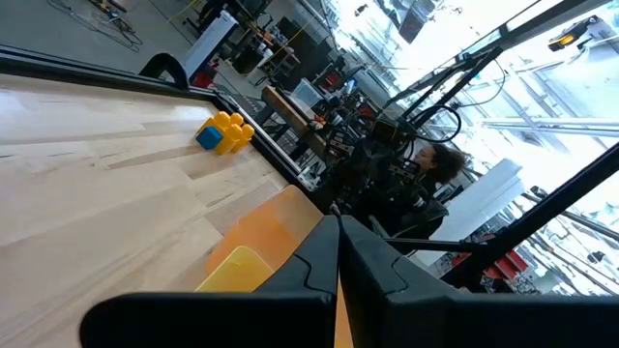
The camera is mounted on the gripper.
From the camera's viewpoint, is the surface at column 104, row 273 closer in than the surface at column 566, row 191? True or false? True
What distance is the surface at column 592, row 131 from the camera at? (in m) Roughly 3.53m from the viewpoint.
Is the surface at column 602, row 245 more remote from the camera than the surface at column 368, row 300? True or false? True
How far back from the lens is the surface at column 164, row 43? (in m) I'd say 4.06m.
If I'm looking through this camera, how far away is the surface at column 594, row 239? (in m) Depth: 3.63m.
